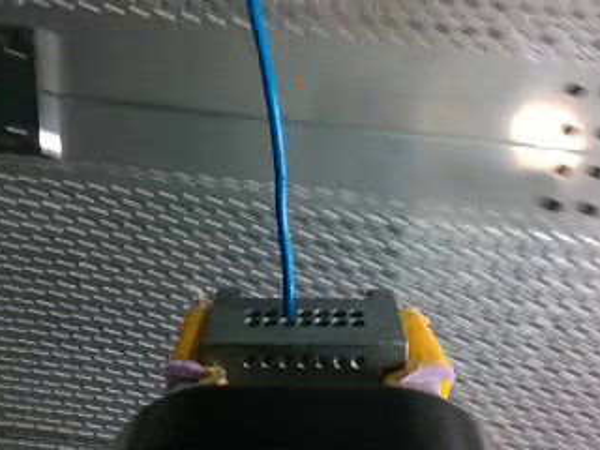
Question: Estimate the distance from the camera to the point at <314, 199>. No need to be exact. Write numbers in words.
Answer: nineteen inches

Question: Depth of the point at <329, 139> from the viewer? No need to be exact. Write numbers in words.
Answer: eighteen inches

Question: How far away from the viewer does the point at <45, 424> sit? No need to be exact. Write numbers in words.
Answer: twenty-one inches

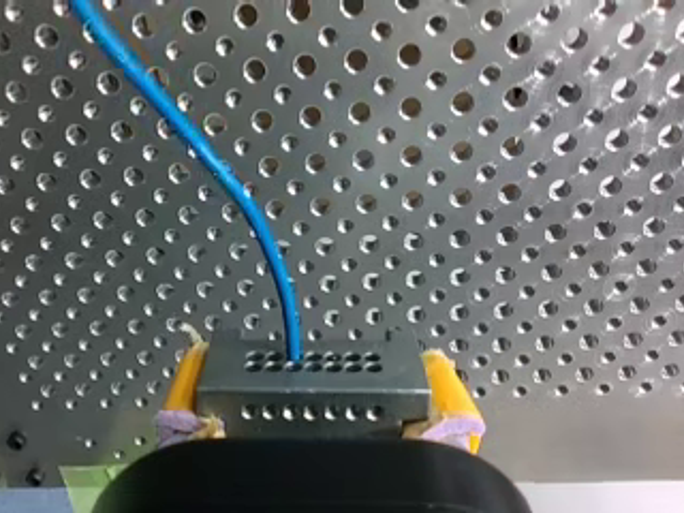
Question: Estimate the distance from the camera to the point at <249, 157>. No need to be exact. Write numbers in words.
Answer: eleven inches

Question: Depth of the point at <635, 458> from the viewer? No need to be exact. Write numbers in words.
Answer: fourteen inches

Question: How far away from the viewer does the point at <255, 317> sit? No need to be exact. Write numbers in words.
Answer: thirteen inches

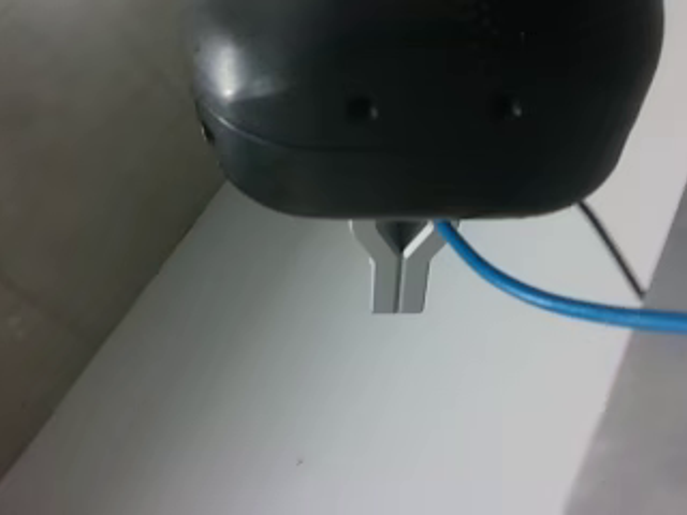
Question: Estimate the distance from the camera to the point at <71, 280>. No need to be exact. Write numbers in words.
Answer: eighty-six inches

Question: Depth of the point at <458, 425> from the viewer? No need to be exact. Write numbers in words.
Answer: forty-five inches

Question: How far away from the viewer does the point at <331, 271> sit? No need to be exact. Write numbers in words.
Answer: sixty-seven inches

